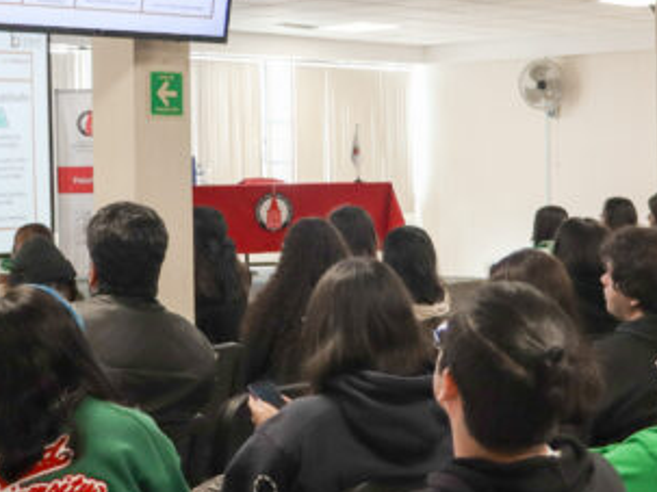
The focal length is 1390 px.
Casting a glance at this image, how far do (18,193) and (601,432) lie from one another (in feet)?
34.8

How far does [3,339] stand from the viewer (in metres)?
2.36

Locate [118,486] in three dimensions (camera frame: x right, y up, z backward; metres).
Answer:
(-0.36, -0.41, -2.37)

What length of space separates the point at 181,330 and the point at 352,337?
3.91 ft

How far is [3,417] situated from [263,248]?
7057 millimetres

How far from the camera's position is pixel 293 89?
16600 millimetres

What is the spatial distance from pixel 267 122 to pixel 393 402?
13817 mm

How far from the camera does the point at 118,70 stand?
6842 millimetres

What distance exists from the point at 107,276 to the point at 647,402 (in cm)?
147

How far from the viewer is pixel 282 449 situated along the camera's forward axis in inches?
101

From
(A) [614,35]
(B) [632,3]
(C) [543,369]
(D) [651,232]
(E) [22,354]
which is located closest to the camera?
(C) [543,369]

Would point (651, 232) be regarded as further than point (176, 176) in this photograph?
No

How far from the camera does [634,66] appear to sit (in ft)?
52.5

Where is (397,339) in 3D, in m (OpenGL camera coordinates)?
(0.14, -0.18, -2.71)

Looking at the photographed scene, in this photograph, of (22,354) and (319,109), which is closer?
(22,354)

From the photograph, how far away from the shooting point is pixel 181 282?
23.2 feet

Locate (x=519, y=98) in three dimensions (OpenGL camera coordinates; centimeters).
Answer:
(238, 184, -1723)

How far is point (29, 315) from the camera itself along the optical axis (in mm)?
2375

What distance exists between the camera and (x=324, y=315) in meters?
2.73

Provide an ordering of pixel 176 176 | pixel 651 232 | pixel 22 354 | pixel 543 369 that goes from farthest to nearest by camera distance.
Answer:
pixel 176 176, pixel 651 232, pixel 22 354, pixel 543 369

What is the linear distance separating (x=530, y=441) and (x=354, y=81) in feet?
51.9

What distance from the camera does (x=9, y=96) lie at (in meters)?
13.1

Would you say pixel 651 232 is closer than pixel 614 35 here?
Yes
